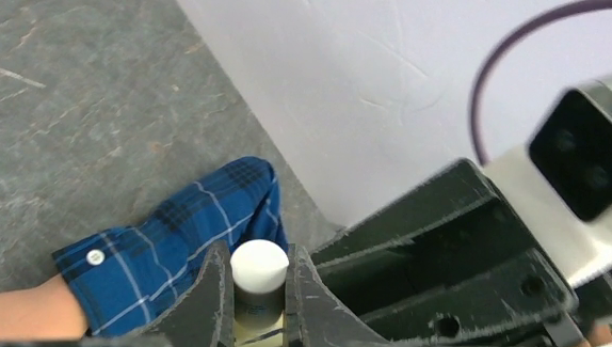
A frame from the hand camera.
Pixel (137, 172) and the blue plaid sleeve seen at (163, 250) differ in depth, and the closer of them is the blue plaid sleeve seen at (163, 250).
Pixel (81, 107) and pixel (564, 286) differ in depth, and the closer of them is pixel (564, 286).
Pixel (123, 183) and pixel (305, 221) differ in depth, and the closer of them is pixel (123, 183).
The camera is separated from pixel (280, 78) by 781 millimeters.
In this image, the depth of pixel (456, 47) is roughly 684 millimeters.
